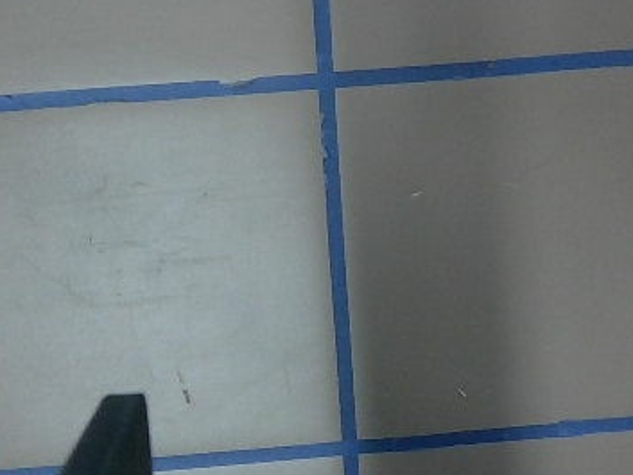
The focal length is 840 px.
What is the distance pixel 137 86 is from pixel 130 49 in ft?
0.072

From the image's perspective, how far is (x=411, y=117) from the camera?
500mm

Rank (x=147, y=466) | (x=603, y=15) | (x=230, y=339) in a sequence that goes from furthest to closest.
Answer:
(x=230, y=339) > (x=603, y=15) > (x=147, y=466)

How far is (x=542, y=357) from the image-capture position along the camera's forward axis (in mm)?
535

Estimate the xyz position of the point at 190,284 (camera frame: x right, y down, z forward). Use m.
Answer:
(-0.077, 0.029, 0.521)

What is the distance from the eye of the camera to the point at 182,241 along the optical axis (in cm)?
51.5

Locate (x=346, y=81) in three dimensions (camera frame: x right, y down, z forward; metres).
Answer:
(0.018, -0.093, 0.495)

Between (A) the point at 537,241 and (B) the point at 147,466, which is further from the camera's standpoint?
(A) the point at 537,241

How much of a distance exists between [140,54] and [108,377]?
20.1 centimetres

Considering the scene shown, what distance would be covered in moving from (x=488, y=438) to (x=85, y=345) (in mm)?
263

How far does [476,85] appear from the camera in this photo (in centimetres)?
49.7

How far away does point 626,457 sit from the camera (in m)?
0.551

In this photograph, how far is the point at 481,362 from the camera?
53.5 centimetres

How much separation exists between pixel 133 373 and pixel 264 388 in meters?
0.082

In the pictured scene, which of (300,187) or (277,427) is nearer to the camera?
(300,187)

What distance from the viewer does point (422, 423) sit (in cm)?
54.3

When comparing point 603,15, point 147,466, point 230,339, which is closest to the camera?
point 147,466

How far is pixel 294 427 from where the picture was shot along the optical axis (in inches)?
21.35

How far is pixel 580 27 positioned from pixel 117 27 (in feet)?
0.893

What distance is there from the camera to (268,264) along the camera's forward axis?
1.702 ft

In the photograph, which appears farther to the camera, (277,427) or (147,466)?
(277,427)

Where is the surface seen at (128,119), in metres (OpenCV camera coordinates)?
(-0.111, -0.070, 0.498)

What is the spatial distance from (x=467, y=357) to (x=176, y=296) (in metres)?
0.186
